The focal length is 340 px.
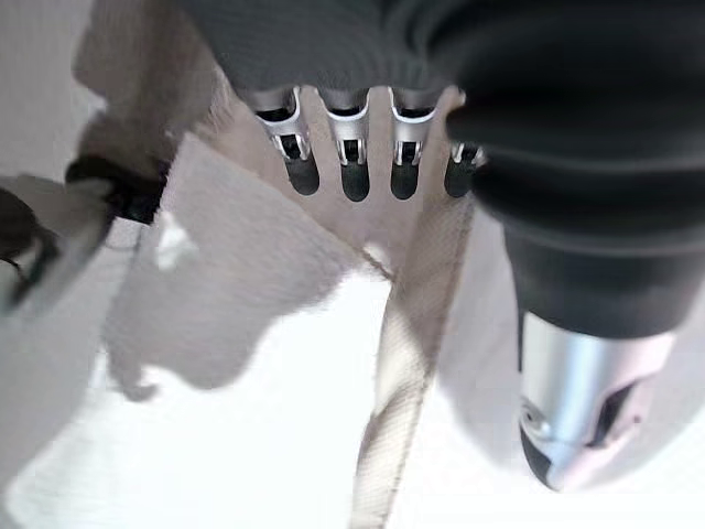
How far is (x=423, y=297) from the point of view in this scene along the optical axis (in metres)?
0.24

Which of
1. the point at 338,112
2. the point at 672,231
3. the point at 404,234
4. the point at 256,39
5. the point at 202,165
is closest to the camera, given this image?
the point at 672,231

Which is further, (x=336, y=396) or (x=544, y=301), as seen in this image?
(x=336, y=396)

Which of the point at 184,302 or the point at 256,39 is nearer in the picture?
the point at 256,39

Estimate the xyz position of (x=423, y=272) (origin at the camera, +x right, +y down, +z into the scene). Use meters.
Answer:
(0.045, -0.008, 0.247)

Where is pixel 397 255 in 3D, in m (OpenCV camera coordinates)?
(0.029, -0.023, 0.269)

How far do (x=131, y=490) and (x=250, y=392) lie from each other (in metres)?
0.19

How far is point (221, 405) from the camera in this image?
332 millimetres

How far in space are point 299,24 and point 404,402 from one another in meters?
0.22

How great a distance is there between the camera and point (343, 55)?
0.08m

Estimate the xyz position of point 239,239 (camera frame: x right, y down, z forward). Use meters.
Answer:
(-0.120, -0.044, 0.341)

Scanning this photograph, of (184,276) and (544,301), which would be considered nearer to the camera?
(544,301)

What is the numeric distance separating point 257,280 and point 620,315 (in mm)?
289

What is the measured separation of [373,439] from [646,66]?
254 millimetres

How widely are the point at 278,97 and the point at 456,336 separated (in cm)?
17.7

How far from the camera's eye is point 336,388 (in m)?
0.29

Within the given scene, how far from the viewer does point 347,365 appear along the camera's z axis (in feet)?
0.93

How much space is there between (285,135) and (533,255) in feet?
0.34

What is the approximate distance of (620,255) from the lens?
0.231 ft

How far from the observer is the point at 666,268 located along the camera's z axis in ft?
0.27

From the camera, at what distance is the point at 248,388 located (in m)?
0.32

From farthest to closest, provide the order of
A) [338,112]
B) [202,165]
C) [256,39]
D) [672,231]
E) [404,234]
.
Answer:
[202,165] > [404,234] > [338,112] > [256,39] > [672,231]

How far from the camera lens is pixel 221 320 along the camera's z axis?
1.118ft
